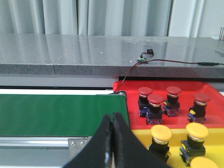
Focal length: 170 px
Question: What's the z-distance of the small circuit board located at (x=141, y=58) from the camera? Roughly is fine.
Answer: Roughly 59 centimetres

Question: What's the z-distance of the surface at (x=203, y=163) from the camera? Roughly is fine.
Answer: Roughly 24 centimetres

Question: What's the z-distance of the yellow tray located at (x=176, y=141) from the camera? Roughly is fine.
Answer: Roughly 37 centimetres

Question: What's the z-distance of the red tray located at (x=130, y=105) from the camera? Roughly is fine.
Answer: Roughly 52 centimetres

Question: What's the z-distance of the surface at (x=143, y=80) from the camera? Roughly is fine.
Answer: Roughly 61 centimetres

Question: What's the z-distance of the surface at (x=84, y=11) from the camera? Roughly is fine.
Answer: Roughly 111 centimetres

